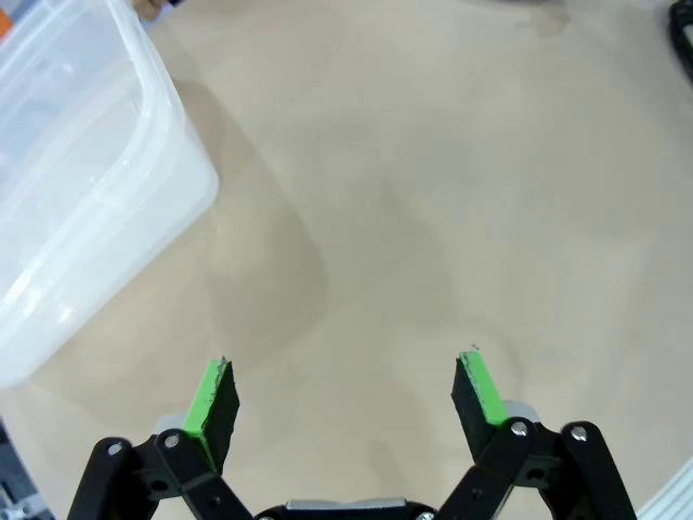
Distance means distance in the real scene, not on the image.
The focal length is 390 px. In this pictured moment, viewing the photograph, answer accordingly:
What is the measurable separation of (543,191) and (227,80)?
24.6 centimetres

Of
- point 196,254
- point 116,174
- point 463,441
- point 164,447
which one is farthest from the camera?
point 196,254

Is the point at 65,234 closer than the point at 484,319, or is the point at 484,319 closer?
the point at 65,234

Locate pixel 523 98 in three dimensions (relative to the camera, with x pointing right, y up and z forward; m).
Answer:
(0.128, 0.121, 0.245)

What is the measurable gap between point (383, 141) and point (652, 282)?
0.220 metres

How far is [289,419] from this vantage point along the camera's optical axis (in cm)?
24.5

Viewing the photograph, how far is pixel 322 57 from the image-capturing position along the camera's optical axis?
26.5 cm

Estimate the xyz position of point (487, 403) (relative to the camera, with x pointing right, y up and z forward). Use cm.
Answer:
(4.2, -4.0, 10.5)

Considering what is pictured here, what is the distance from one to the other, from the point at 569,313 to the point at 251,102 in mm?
268

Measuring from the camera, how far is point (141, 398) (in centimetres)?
25.9

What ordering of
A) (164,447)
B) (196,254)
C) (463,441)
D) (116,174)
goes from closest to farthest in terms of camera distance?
1. (164,447)
2. (116,174)
3. (463,441)
4. (196,254)

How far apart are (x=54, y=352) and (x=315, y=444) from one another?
0.797 feet

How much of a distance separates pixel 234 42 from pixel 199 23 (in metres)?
0.050

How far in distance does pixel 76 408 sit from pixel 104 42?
1.014ft

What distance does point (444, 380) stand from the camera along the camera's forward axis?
235mm

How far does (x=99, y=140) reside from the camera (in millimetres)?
274

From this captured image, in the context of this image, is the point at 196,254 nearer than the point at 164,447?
No

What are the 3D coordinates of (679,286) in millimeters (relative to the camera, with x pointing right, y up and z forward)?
(252, -15, 218)

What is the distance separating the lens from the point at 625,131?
233mm

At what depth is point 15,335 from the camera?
179mm

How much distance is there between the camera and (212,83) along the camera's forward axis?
274mm

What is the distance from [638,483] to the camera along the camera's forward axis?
0.681 feet

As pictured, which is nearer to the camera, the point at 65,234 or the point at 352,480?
the point at 65,234
